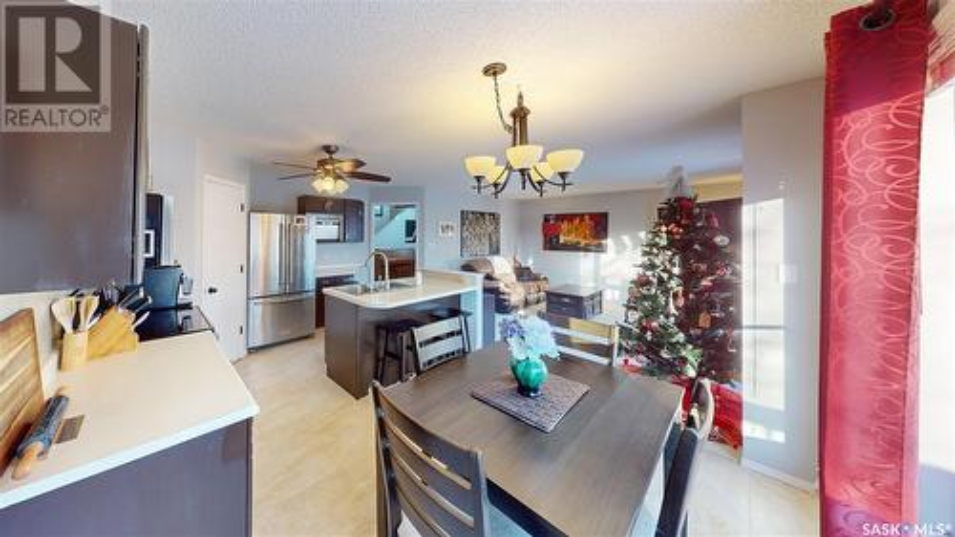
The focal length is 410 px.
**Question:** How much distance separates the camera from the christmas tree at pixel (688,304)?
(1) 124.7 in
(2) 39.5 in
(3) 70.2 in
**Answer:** (1) 124.7 in

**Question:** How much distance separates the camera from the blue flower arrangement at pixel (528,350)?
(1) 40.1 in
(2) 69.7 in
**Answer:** (2) 69.7 in

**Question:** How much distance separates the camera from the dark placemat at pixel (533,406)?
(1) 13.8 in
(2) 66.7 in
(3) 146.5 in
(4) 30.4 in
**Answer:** (2) 66.7 in

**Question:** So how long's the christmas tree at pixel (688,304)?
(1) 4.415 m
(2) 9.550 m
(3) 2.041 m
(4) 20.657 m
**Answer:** (3) 2.041 m

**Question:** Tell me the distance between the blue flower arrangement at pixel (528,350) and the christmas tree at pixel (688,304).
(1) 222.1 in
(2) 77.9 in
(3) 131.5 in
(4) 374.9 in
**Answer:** (2) 77.9 in

